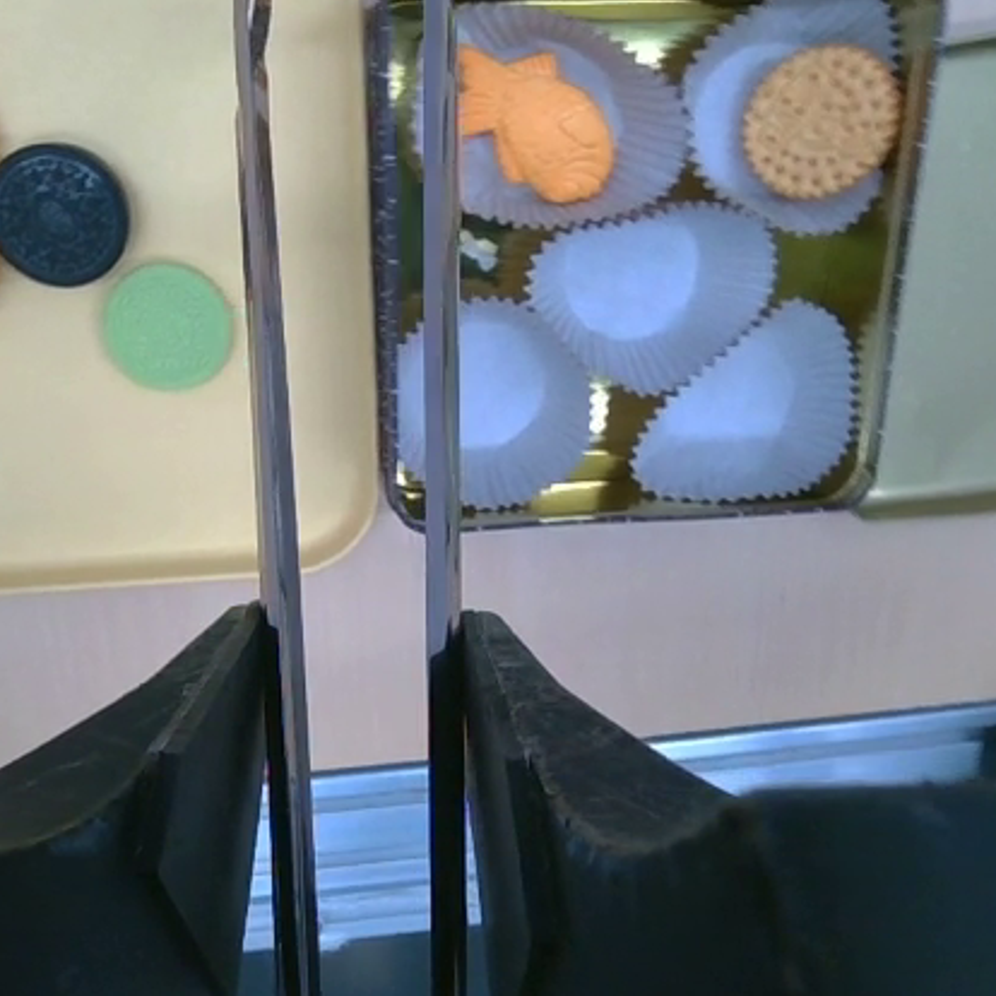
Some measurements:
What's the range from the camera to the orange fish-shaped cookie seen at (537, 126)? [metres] 0.304
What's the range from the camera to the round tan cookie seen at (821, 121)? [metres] 0.305
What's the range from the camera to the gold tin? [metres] 0.335
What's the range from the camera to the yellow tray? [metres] 0.351
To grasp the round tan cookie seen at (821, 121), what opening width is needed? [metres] 0.047
